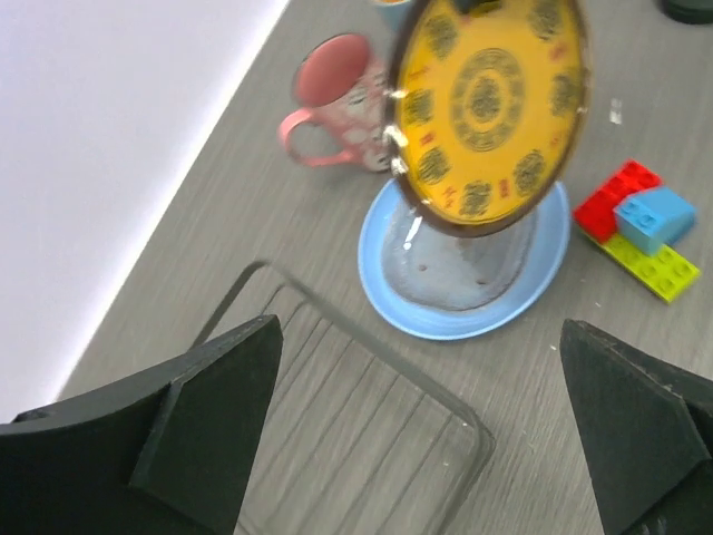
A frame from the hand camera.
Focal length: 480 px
- Given the light blue plate near (432, 323) and the yellow plate near (488, 71), which one is farther from the end-effector's fingertips?
- The light blue plate
- Can you say whether moving the gripper left would take it toward the salmon mug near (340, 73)? True or false?
- True
- The salmon mug stays put while the yellow plate near (488, 71) is moved to it. Is that move closer to the camera or farther from the camera?
- Farther
